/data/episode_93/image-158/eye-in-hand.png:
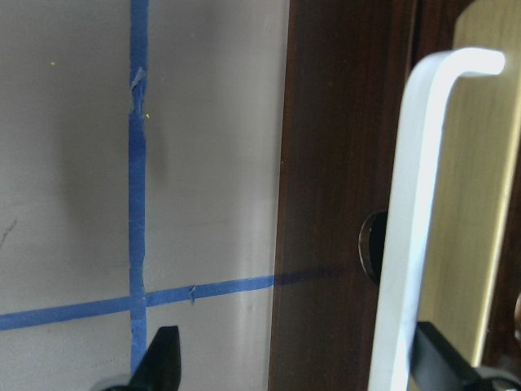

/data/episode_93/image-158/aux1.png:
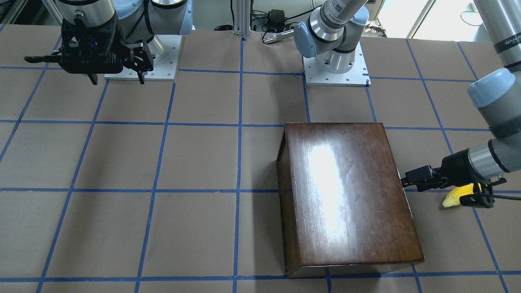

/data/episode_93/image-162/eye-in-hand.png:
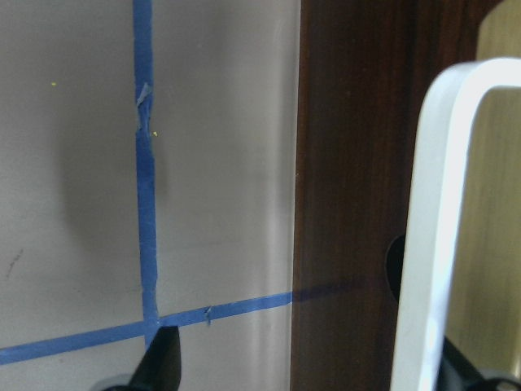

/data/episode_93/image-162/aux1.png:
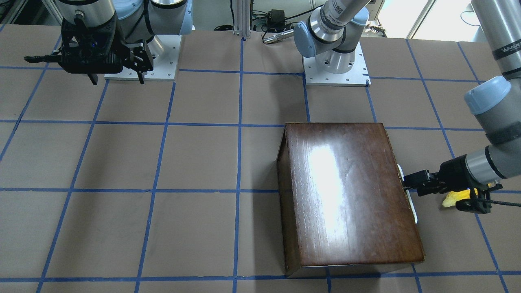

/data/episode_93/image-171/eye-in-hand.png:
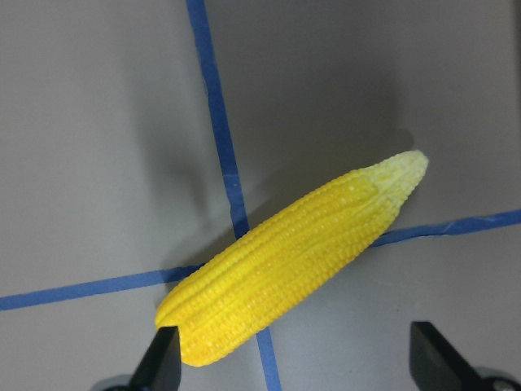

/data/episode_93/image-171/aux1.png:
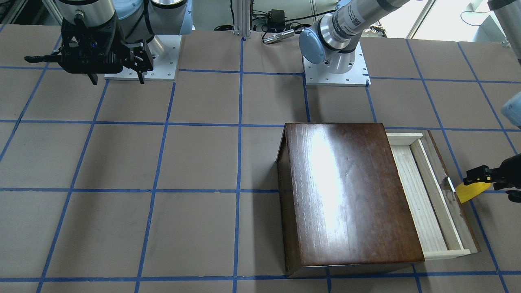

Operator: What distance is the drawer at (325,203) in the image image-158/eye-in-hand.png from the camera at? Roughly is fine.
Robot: 236 millimeters
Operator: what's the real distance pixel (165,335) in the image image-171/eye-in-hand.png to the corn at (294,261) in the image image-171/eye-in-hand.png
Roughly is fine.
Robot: 91 millimeters
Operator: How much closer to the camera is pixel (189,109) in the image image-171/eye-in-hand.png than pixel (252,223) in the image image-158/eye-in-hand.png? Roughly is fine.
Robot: 56 millimeters
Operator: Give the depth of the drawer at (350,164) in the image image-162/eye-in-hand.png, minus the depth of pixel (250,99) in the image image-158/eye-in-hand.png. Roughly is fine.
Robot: -51 millimeters
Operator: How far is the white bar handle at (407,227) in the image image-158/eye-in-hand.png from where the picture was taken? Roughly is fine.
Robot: 135 millimeters
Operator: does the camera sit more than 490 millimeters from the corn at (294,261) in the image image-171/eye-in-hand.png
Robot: no
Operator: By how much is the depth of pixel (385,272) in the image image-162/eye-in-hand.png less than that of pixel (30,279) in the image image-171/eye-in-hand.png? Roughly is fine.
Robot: 65 millimeters
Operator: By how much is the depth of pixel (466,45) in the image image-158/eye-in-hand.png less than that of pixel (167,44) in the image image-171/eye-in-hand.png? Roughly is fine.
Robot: 84 millimeters
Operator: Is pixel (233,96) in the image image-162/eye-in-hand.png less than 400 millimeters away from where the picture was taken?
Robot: yes
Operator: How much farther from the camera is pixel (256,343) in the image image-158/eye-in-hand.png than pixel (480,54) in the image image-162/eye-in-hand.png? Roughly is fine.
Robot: 176 millimeters
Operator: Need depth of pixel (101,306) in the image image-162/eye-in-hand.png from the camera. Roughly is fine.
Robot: 236 millimeters
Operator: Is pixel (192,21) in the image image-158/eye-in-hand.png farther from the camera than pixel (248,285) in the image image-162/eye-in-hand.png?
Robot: no
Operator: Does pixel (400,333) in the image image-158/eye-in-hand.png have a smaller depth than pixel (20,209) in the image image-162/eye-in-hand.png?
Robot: yes
